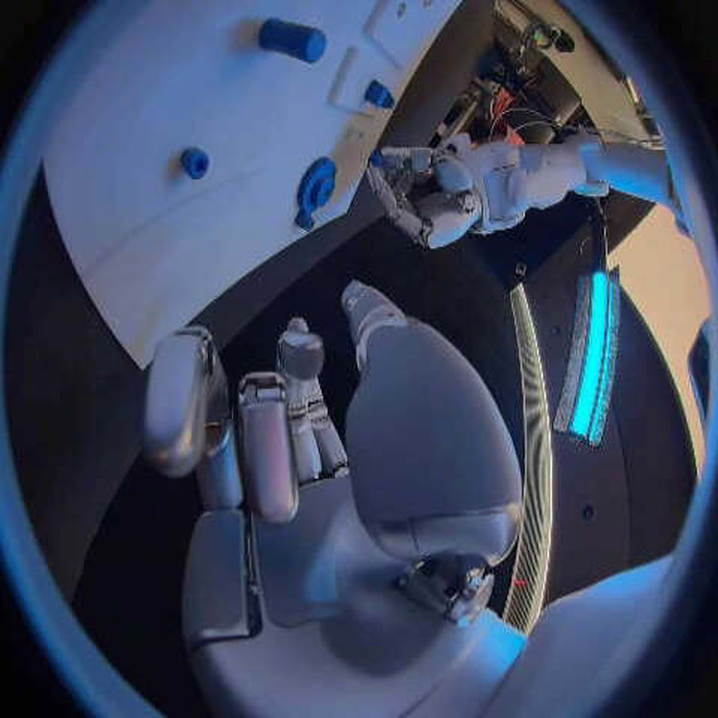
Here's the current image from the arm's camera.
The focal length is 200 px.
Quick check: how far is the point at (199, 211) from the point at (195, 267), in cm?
about 4.3 cm
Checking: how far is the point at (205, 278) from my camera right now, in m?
about 0.154 m
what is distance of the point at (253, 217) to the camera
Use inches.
about 6.5 in
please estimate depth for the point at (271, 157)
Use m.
about 0.132 m
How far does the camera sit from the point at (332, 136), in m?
about 0.173 m
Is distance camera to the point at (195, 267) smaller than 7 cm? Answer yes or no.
no
